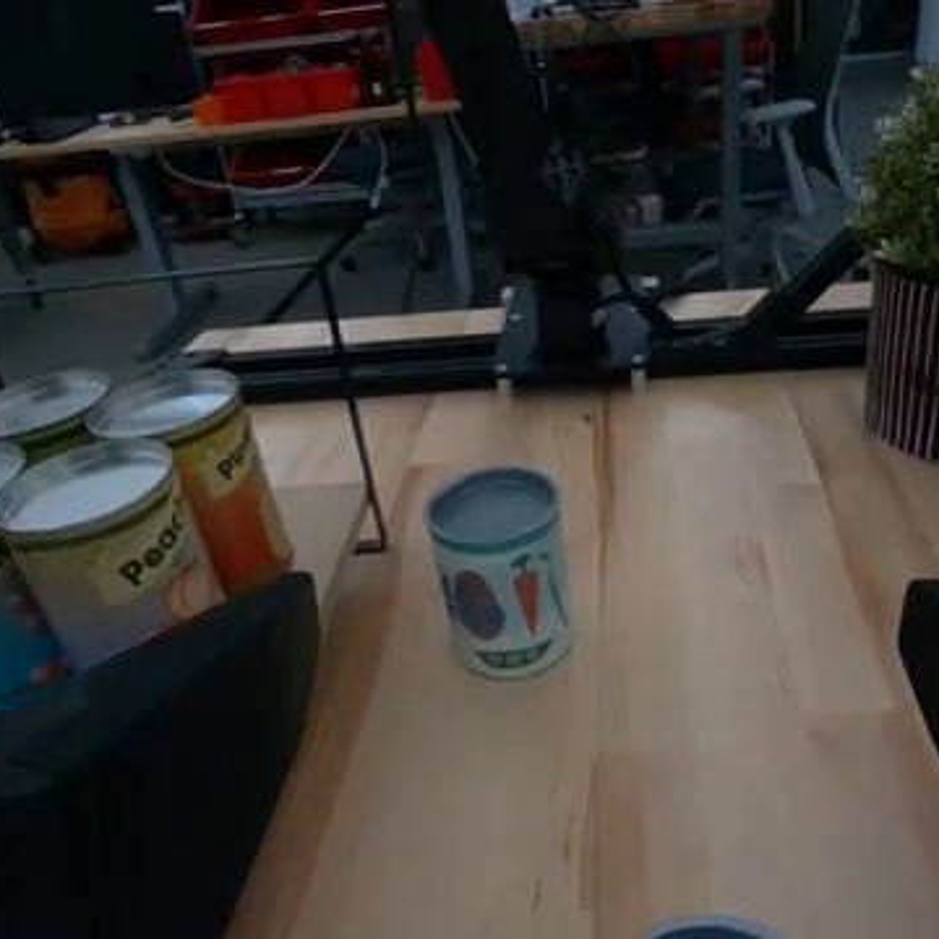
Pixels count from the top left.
**Question:** The blue-grey-topped can located at (491, 509) closer than 20 in to the fingertips?
**Answer:** yes

**Question:** The white-topped can located at (92, 517) left of the gripper?
**Answer:** yes

**Question:** The orange can located at (178, 408), left or right of the fingertips, and how much, in inches? A rough figure will do.
**Answer:** 7 left

